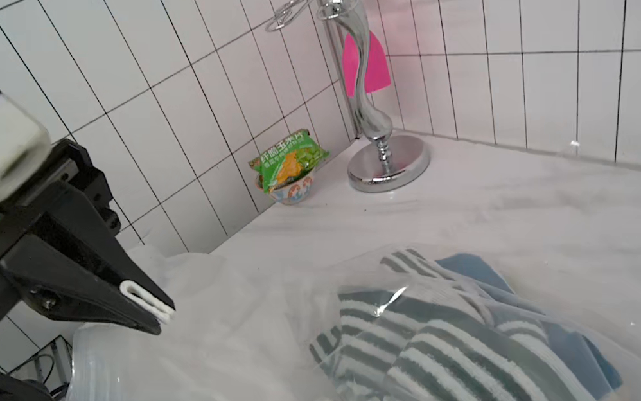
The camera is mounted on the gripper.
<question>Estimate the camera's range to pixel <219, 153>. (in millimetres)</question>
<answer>Approximately 831 millimetres.</answer>
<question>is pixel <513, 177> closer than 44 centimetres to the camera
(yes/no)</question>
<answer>No.</answer>
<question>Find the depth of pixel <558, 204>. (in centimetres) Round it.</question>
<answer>Approximately 59 centimetres.</answer>
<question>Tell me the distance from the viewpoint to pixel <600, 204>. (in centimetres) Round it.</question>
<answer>Approximately 56 centimetres.</answer>
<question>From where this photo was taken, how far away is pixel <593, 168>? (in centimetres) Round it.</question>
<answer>Approximately 63 centimetres.</answer>
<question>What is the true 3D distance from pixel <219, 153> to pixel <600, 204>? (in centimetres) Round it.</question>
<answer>Approximately 62 centimetres.</answer>
